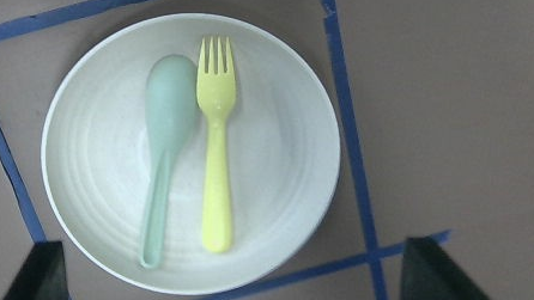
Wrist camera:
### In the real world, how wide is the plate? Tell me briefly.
Around 20 centimetres, I'd say.

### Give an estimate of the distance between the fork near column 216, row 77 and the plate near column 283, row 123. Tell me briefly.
Estimated: 7 centimetres.

